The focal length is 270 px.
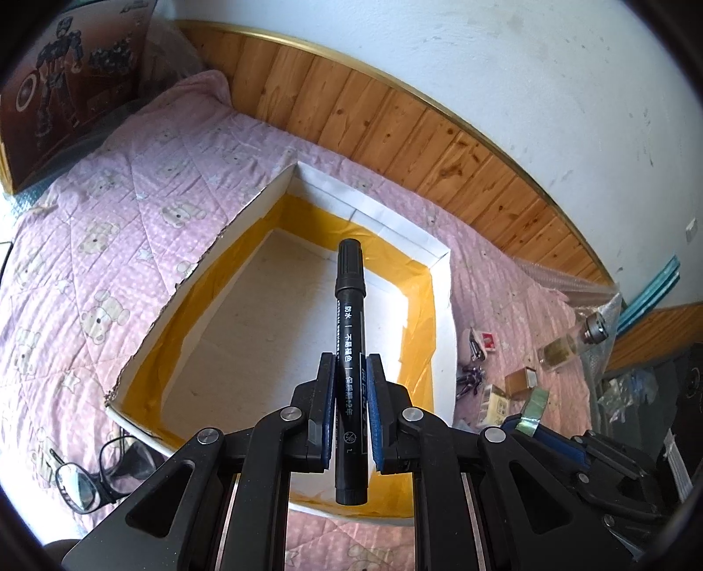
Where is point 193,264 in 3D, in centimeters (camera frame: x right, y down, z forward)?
(-19.0, -3.3, 29.3)

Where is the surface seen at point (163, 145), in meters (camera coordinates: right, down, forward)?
(-0.352, -0.278, 0.372)

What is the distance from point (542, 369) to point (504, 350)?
0.550 feet

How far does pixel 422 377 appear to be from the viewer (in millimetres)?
256

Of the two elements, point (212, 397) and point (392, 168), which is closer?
point (212, 397)

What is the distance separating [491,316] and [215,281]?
0.51m

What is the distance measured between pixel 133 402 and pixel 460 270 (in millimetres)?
571

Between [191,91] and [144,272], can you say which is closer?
[144,272]

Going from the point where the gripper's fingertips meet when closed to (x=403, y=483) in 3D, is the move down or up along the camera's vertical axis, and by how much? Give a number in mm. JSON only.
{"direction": "down", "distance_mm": 128}

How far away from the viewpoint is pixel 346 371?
0.11 metres

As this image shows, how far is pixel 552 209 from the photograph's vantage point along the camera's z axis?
1.843 ft

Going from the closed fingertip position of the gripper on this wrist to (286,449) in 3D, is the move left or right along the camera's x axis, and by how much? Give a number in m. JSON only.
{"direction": "left", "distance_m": 0.018}

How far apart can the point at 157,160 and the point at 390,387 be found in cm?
51.2

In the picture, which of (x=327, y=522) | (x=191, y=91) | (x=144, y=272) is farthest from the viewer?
(x=191, y=91)

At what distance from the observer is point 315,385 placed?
0.316 ft

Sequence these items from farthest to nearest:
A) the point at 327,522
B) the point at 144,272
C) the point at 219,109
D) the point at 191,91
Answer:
the point at 219,109 → the point at 191,91 → the point at 144,272 → the point at 327,522

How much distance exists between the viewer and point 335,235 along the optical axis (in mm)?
352

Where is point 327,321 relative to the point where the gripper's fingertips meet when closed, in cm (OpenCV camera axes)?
(-2.4, 0.3, 20.4)

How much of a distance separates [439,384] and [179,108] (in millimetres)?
695

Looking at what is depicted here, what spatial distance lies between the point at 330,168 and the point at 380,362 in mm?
520

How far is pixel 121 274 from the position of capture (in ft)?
0.79

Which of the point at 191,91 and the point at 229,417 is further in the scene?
the point at 191,91

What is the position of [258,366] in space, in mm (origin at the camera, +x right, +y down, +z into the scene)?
(-94, 79, 266)

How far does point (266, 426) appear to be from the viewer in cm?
7.3

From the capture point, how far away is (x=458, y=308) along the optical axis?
1.532ft

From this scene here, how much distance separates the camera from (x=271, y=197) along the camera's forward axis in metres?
0.27

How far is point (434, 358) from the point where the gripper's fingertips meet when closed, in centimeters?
15.5
